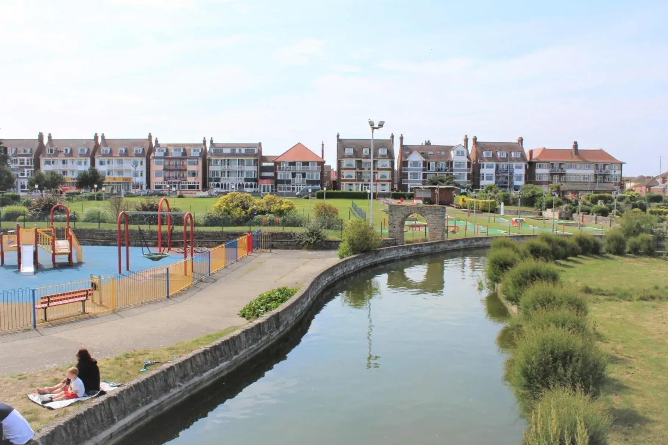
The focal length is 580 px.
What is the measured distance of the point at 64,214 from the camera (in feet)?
151

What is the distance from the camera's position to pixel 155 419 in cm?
1187

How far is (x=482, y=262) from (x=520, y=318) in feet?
67.0

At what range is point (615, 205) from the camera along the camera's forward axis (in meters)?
64.3

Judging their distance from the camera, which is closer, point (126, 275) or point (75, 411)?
point (75, 411)

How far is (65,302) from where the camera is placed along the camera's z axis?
1660 cm

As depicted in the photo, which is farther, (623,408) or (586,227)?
(586,227)

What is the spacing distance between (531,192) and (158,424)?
70.0 m

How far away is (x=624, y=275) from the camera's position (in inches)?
1162

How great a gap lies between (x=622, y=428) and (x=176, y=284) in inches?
600

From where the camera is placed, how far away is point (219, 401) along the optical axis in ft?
43.8

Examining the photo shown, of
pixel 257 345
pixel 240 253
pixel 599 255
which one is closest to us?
pixel 257 345

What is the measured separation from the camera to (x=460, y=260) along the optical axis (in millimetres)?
38173

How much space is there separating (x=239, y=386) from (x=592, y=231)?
4391 centimetres

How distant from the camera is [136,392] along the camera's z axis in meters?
11.4

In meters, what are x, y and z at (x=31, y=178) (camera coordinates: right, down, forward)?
(-40.61, -5.84, 77.30)

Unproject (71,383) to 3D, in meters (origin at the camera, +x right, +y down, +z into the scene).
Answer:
(-4.84, 2.97, 10.58)

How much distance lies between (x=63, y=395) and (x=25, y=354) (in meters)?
3.44

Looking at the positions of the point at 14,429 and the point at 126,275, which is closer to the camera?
the point at 14,429

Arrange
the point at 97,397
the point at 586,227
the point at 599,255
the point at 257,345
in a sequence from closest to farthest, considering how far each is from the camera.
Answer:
the point at 97,397 < the point at 257,345 < the point at 599,255 < the point at 586,227

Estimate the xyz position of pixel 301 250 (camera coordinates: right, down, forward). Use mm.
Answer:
(-1988, 1740, 35693)

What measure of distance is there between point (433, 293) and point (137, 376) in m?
17.5

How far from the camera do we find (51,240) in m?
29.1
